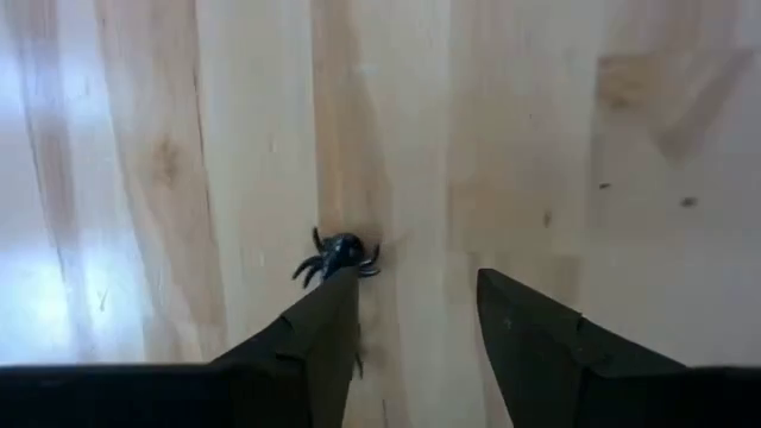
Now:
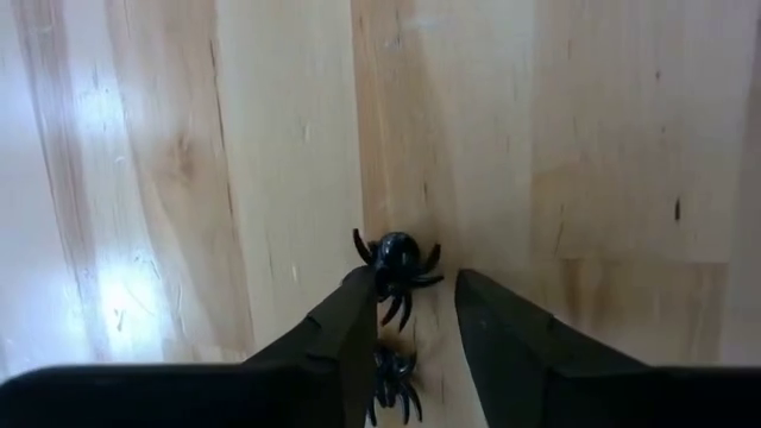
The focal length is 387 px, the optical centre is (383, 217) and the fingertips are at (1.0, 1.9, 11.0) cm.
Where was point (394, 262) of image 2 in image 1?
[343, 256]
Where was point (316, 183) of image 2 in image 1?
[281, 188]
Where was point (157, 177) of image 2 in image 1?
[142, 178]
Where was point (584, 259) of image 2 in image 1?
[484, 253]
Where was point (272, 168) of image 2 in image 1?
[245, 174]
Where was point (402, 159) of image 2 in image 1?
[350, 172]
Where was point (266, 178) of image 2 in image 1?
[240, 183]
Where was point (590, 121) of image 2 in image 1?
[486, 146]
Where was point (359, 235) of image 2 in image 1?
[317, 233]
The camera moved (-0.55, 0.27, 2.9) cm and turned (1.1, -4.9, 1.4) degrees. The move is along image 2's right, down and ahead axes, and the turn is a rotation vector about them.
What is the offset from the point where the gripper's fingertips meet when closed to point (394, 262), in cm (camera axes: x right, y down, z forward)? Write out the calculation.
In image 1: (343, 256)
Lens distortion: small
Corrected for the turn = (343, 256) rotated by (-1.1, 4.9, -1.4) degrees = (377, 264)
Disparity in x = 377 - 394 = -17 px
Pixels from centre = 377 - 383 = -6 px
Depth = (focal length * move right - pixels from centre * move ahead) / disparity = (387 * (-0.55) - (-6) * 2.9) / (-17) = (-212.85 - (-17.4)) / (-17) = -195.45 / (-17) = 11.5 cm
Right of the camera = (x - centre x) * depth / focal length = (394 - 383) * 11.5 / 387 = 0.3 cm
Down from the camera = (y - centre y) * depth / focal length = (262 - 217) * 11.5 / 387 = 1.3 cm
Offset = (right, down, depth) - fingertips = (0.3, 1.3, 11.5) - (1.0, 1.9, 11.0) = (-0.7, -0.6, 0.5) cm
Between the fingers? maybe
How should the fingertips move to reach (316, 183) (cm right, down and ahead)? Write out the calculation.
In image 1: (281, 188)
Lens distortion: small
Corrected for the turn = (281, 188) rotated by (-1.1, 4.9, -1.4) degrees = (315, 198)
Disparity in y = 198 - 183 = 15 px
Pixels from centre = 198 - 217 = -19 px
Depth = (focal length * move down - pixels from centre * move ahead) / disparity = (387 * 0.27 - (-19) * 2.9) / 15 = (104.49 - (-55.1)) / 15 = 159.59 / 15 = 10.6 cm
Right of the camera = (x - centre x) * depth / focal length = (316 - 383) * 10.6 / 387 = -1.8 cm
Down from the camera = (y - centre y) * depth / focal length = (183 - 217) * 10.6 / 387 = -0.9 cm
Offset = (right, down, depth) - fingertips = (-1.8, -0.9, 10.6) - (1.0, 1.9, 11.0) = (-2.8, -2.8, -0.4) cm
Between the fingers? no
